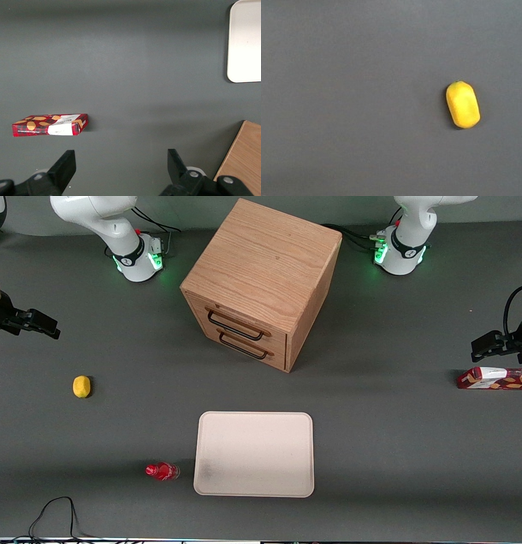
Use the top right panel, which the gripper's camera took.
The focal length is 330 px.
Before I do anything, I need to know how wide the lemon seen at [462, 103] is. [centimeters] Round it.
5cm
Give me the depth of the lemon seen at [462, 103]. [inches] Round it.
21in
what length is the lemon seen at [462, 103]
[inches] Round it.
3in
